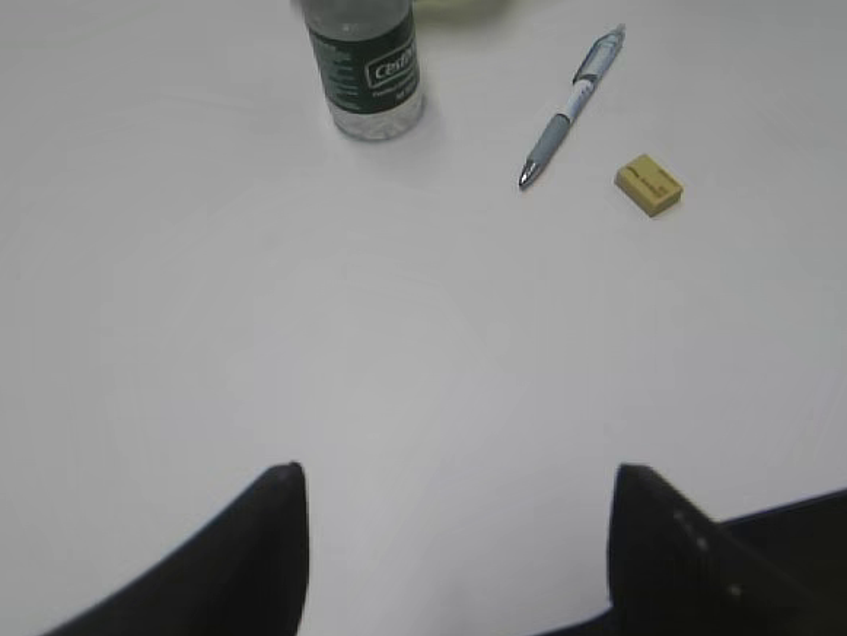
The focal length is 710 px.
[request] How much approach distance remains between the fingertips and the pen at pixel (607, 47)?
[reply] 39.0 cm
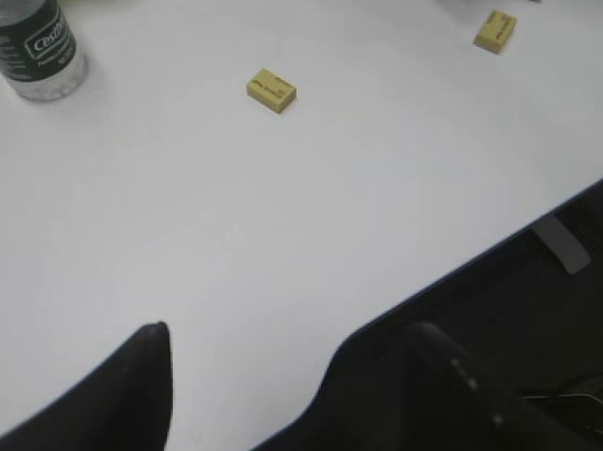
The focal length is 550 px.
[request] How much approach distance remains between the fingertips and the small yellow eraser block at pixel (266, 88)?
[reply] 30.9 cm
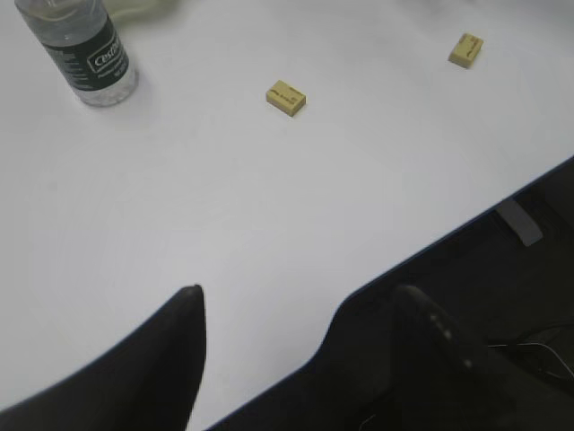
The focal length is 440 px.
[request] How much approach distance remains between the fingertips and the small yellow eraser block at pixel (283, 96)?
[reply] 30.9 cm
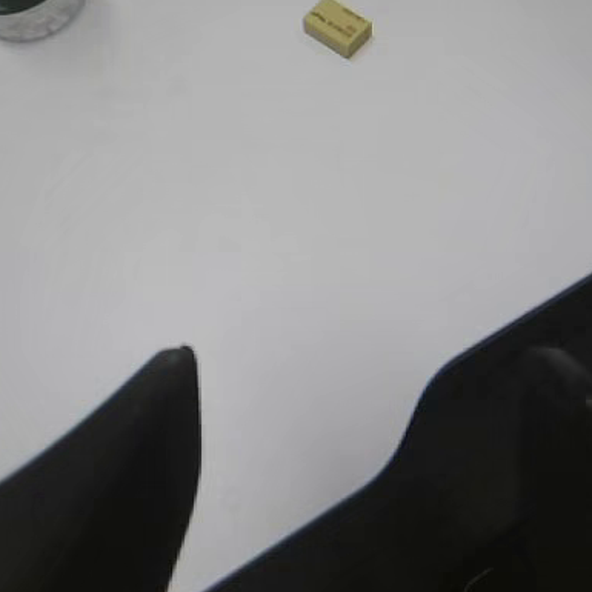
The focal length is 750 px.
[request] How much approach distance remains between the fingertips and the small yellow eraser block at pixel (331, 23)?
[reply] 31.0 cm
